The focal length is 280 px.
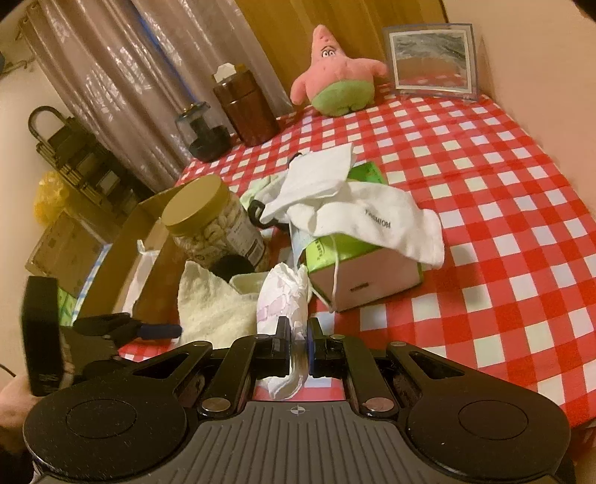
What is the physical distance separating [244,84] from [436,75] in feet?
1.485

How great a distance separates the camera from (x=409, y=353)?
0.087 metres

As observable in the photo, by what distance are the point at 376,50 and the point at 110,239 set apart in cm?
219.9

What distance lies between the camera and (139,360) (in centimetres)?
37.4

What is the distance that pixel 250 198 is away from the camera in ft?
1.600

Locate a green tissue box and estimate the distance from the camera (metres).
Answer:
(357, 261), 0.233 metres

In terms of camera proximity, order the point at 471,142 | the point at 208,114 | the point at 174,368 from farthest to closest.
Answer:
1. the point at 208,114
2. the point at 471,142
3. the point at 174,368

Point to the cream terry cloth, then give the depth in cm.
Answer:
(212, 305), 31.3 cm

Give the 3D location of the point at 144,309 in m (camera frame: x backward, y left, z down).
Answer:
(-0.361, 0.225, 0.077)

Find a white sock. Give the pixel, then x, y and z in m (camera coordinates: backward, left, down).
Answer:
(376,220), at (-0.221, -0.065, -0.030)

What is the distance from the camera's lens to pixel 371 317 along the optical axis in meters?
0.275

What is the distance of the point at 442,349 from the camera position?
22.2 centimetres

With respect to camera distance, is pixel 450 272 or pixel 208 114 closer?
pixel 450 272

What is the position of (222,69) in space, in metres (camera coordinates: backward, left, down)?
(-1.132, 0.376, -0.944)

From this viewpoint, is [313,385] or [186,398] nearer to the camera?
[186,398]

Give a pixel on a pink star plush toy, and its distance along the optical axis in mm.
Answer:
[335, 78], 527 mm

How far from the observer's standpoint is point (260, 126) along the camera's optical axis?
26.05 inches

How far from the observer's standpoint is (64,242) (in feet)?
4.150

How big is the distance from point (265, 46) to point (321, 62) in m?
0.199

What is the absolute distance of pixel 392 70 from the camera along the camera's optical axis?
20.67 inches

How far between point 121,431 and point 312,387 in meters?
0.233
